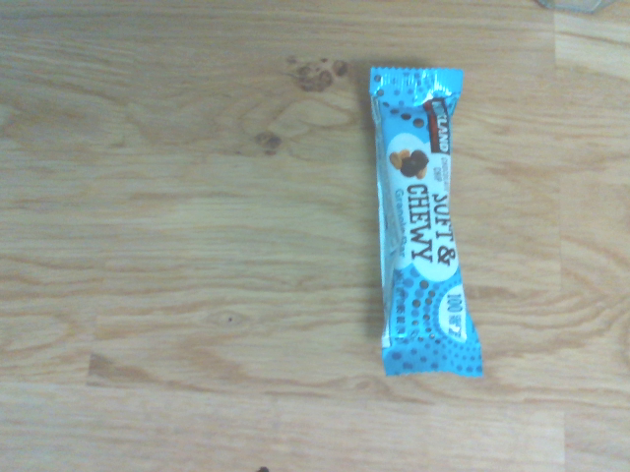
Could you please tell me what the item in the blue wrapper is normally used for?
It is normally eaten as a snack.
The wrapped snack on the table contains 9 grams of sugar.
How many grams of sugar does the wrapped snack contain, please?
The wrapped snack contains 9 grams of sugar.
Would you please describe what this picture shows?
A granola bar in a blue wrapper with dots lies on a light wooden surface.
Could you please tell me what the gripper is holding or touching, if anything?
Nothing that can be seen.
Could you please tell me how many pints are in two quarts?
There are four pints in two quarts.
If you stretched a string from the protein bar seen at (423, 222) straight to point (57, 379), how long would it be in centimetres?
16.2
